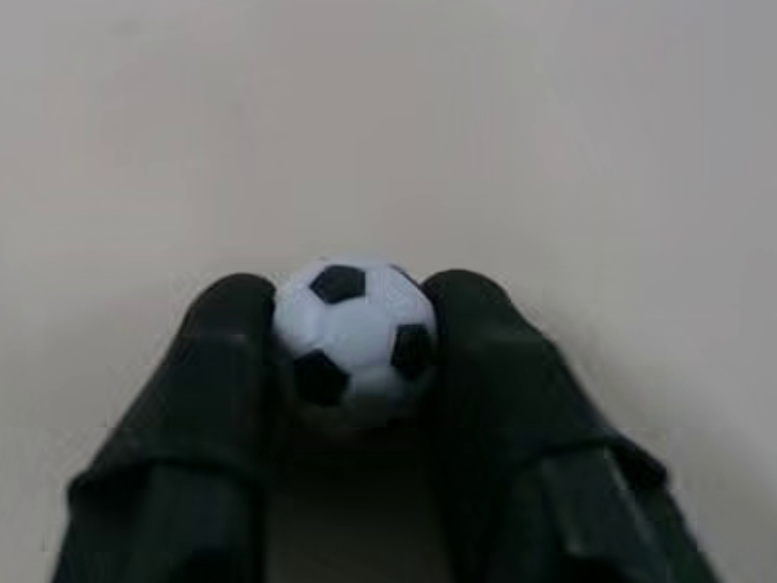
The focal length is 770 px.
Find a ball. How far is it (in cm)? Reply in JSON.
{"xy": [356, 321], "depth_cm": 7.8}
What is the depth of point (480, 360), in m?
0.072
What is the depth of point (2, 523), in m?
0.085
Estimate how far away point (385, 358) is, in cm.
7.7
